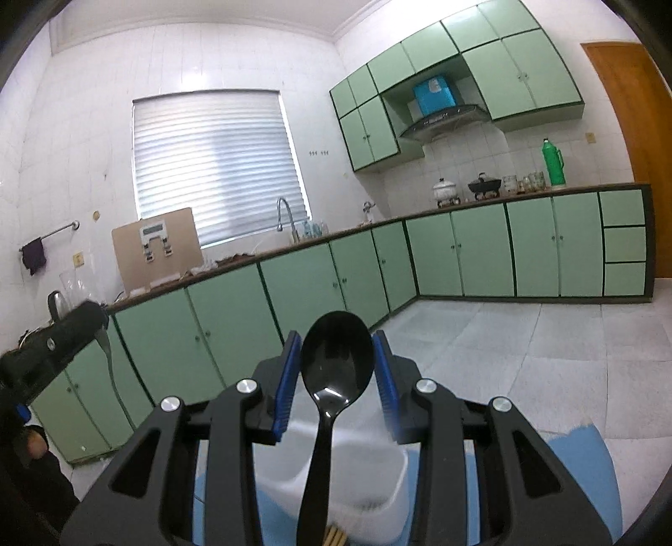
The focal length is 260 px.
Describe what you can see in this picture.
A gripper with blue-lined jaws is in front of a black spoon above a white container, in a white-tiled kitchen with pale green cabinets, a window with closed blinds and pots on the counter.
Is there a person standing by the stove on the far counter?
No, nobody is there.
Tell me: point x=244, y=305 or the glossy black plastic spoon at pixel x=336, y=361, which is nearer the camera?
That would be the glossy black plastic spoon at pixel x=336, y=361.
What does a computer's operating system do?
It manages the computer's hardware and lets other programs run on it.
Quick check: how far is point x=539, y=314 from the glossy black plastic spoon at pixel x=336, y=361, in metres?
Somewhere around 1.83 meters.
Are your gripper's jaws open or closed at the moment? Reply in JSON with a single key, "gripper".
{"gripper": "open"}
